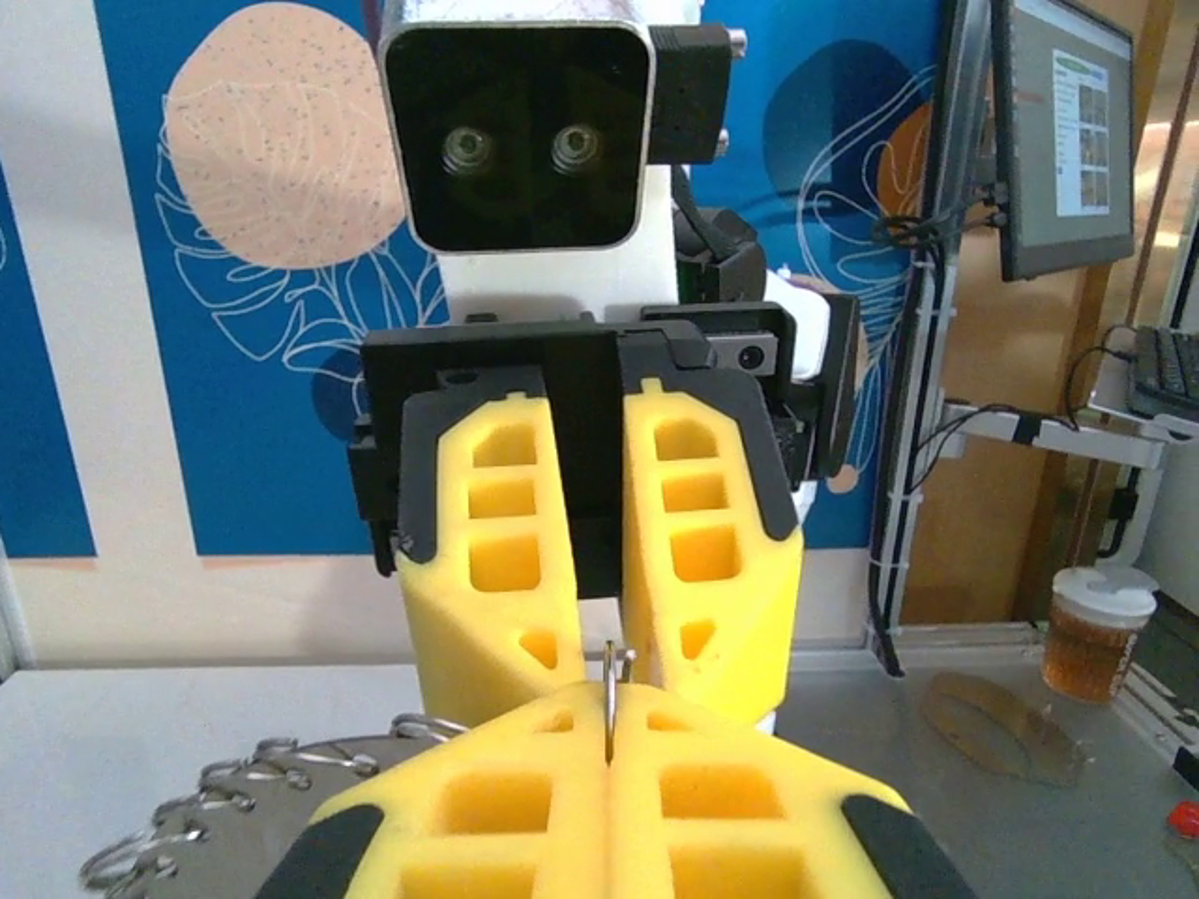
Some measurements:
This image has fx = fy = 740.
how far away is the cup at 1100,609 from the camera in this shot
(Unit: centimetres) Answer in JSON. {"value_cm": 74.5}
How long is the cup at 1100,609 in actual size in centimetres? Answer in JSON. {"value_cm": 14.4}
